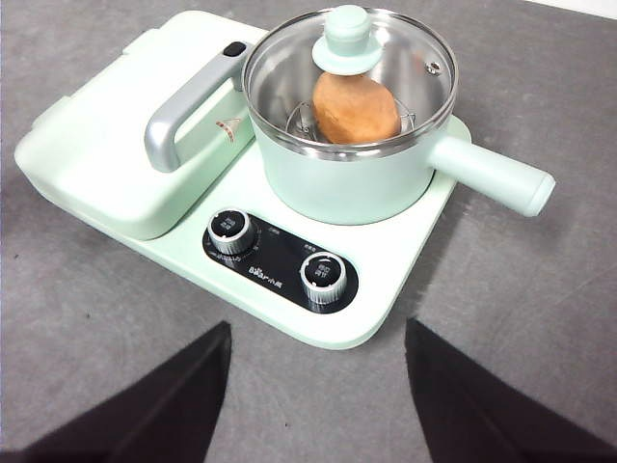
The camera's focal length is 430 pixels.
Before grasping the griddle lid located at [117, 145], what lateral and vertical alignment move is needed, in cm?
The in-plane displacement between the gripper axis and the griddle lid located at [117, 145] amounts to 17.0 cm left and 0.5 cm up.
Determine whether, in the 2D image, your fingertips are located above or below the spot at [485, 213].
The fingertips appear below the spot at [485, 213] in the 2D image.
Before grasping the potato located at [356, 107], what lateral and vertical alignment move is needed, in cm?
The in-plane displacement between the gripper axis and the potato located at [356, 107] amounts to 2.8 cm right and 4.1 cm up.
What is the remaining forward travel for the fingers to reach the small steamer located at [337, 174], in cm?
The gripper's remaining advance to be level with the small steamer located at [337, 174] is 19.0 cm.
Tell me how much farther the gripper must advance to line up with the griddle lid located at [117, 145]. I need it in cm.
Looking down the gripper's axis, the fingertips are behind the griddle lid located at [117, 145] by 27.0 cm.
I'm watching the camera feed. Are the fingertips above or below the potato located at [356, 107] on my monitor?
In the picture, the fingertips are below the potato located at [356, 107].
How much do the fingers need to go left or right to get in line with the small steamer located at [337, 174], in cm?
To line the gripper up with the small steamer located at [337, 174], it needs to move 1.4 cm right.
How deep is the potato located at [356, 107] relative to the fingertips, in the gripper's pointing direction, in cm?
Looking down the gripper's axis, the fingertips are behind the potato located at [356, 107] by 22.1 cm.
